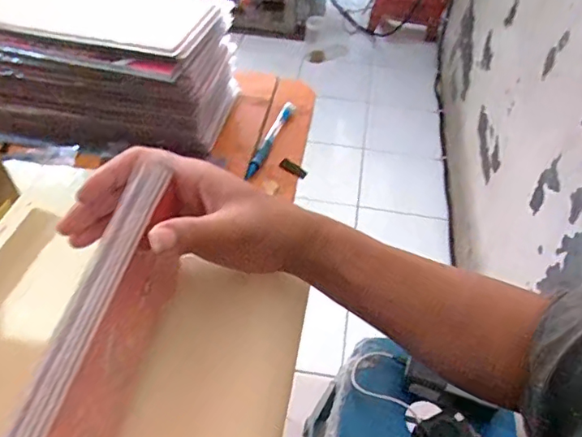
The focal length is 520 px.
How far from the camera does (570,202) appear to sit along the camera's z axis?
34.04 inches

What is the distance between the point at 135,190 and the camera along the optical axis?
344mm

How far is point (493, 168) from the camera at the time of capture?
52.84 inches

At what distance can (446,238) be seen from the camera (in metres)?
1.695

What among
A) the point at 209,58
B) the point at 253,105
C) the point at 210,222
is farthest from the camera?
the point at 253,105

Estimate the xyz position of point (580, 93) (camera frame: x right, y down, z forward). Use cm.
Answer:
(51.0, -22.1, 90.7)

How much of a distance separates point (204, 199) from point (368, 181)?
1.535m

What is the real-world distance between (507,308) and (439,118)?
187.2 cm

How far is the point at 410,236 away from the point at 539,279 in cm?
77.0

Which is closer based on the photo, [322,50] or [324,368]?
[324,368]

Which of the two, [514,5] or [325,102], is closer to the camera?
[514,5]

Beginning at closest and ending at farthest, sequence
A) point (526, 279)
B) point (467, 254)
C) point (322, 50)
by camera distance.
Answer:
1. point (526, 279)
2. point (467, 254)
3. point (322, 50)

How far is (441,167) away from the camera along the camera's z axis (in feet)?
6.196

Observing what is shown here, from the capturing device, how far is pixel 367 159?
1.880 metres

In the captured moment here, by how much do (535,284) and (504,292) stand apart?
57.1 cm

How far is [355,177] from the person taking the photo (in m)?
1.942

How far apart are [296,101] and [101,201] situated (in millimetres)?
325

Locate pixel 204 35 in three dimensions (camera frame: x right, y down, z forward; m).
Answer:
(-0.076, -0.163, 0.465)

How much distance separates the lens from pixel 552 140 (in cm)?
103.9

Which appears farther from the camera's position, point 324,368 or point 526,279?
point 324,368

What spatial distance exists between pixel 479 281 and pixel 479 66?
1.477 m

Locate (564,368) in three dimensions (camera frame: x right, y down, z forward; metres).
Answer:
(0.176, 0.096, 0.332)

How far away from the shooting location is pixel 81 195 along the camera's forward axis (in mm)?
353
